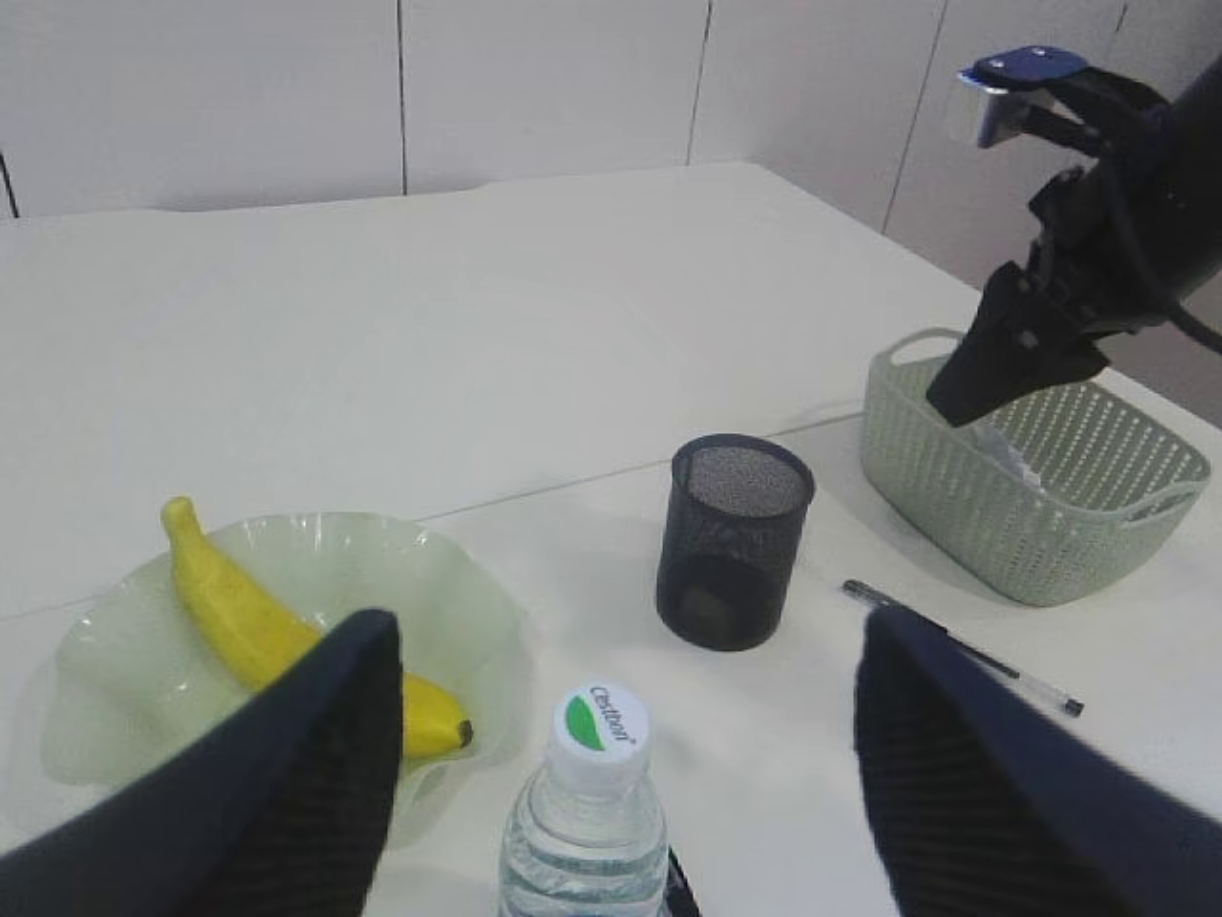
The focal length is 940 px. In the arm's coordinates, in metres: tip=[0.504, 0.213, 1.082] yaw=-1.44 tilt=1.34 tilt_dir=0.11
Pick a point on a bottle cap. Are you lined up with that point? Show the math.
Bottle cap: at (600, 725)
Where the gripper would land if lowered straight down: below the image
Offset right in the image ≈ 0.012 m
Offset up in the image ≈ 0.108 m
Image right, in the arm's axes = (cos(yaw), sin(yaw)) = (cos(-1.44), sin(-1.44)) = (0.130, -0.991)
Image up, in the arm's axes = (-sin(yaw), cos(yaw)) = (0.991, 0.130)
Move = offset right × image right + offset up × image up = 0.012 × (0.130, -0.991) + 0.108 × (0.991, 0.130) = (0.109, 0.002) m
Target = tip + move = (0.504, 0.213) + (0.109, 0.002) = (0.613, 0.215) m
Length of the move = √(0.109² + 0.002²) = 0.109 m
Lined up (within 0.02 m)? 0.109 ≥ 0.02, so no
